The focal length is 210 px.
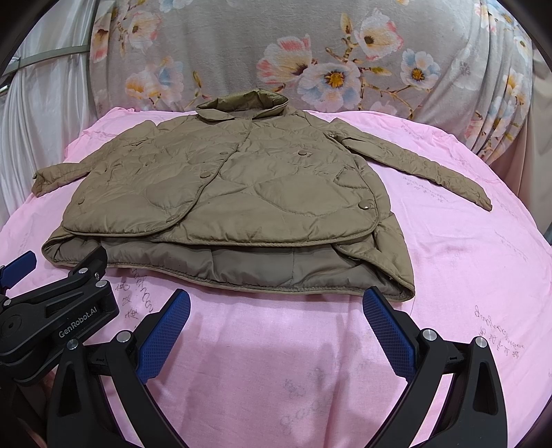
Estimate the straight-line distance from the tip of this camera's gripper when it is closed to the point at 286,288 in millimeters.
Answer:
19

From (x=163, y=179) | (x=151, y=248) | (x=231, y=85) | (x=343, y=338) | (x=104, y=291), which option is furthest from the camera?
(x=231, y=85)

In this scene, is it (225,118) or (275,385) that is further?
(225,118)

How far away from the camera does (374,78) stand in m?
0.52

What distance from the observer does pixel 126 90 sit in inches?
21.25

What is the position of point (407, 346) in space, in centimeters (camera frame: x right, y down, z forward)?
(5.0, 4.4, 6.2)

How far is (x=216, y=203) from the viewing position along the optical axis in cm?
19.1

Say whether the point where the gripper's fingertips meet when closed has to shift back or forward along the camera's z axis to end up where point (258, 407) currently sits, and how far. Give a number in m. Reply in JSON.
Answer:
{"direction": "back", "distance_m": 0.032}

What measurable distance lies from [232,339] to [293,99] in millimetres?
725

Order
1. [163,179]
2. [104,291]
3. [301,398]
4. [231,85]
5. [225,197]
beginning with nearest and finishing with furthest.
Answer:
1. [104,291]
2. [301,398]
3. [225,197]
4. [163,179]
5. [231,85]

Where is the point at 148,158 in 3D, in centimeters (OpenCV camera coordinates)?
(-23.8, -13.7, 32.6)

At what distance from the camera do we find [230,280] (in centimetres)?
14.6

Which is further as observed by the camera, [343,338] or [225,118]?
[225,118]

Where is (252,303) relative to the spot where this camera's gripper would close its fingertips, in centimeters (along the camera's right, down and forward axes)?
(-2.0, 1.7, 2.4)

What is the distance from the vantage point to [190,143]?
0.36m

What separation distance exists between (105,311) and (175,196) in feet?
0.47

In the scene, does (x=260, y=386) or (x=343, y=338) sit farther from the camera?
(x=343, y=338)

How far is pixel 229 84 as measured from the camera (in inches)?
22.66

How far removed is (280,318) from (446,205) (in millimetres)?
330

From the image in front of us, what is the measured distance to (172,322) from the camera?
0.09m

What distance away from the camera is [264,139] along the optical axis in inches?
15.72

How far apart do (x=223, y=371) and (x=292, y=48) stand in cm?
74.9

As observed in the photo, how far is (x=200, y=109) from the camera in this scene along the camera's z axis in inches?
20.04

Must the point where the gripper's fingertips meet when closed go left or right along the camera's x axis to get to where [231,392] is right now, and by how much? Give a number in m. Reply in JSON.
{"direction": "left", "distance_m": 0.030}

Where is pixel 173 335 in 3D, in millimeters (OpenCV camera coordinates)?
(-51, 50, 86)

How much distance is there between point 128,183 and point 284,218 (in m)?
0.25

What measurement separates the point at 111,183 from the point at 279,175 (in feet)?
0.85
